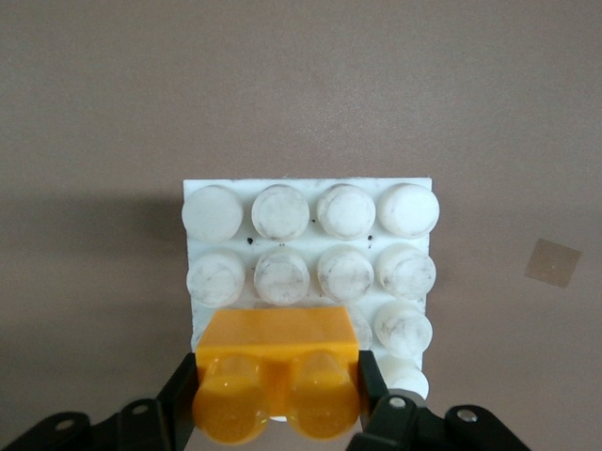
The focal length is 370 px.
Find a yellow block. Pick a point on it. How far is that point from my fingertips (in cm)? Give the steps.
Where the fingertips would meet: at (281, 367), depth ≈ 16.4 cm
Yellow block: at (277, 372), depth ≈ 13.7 cm
Ahead = object depth − fingertip depth = 13.7 − 16.4 = -2.7 cm
Right of the fingertips ≈ 0.1 cm
Down from the fingertips ≈ -0.8 cm
Distance = √(ahead² + right² + down²) = √((-2.7)² + 0.1² + (-0.8)²) = 2.8 cm
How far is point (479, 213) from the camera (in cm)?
19.8
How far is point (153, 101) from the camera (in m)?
0.18
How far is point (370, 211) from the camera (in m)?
0.17
